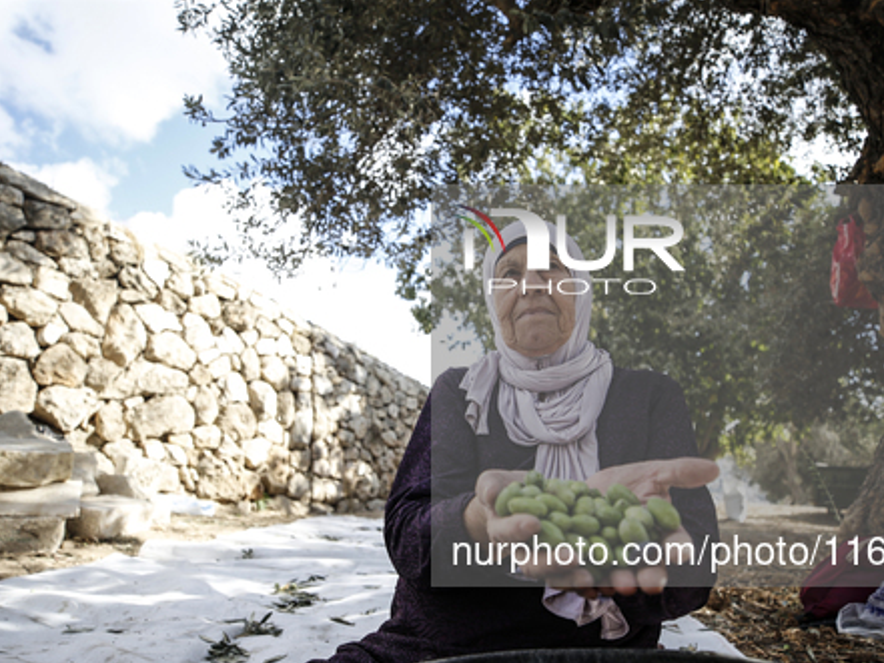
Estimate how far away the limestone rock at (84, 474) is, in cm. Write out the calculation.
Edge pixels: (82, 450), (85, 495)
Real size: about 37.6 cm
Size in the image = sqrt((85 - 82)^2 + (495 - 450)^2) = 45 px
Focal length: about 680 px
Distance = focal length * real size / size in the image = 680 * 37.6 / 45 = 568.2 cm
